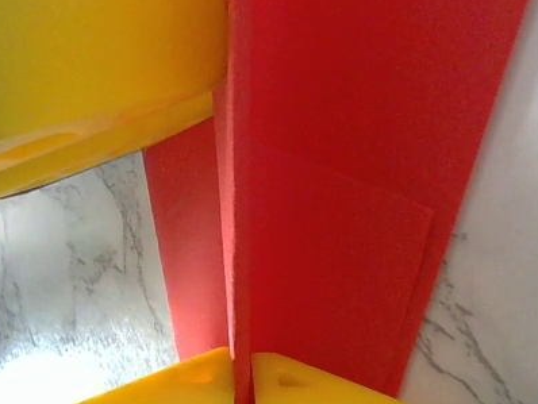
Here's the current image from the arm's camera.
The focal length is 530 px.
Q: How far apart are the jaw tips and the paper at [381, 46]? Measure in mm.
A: 61 mm
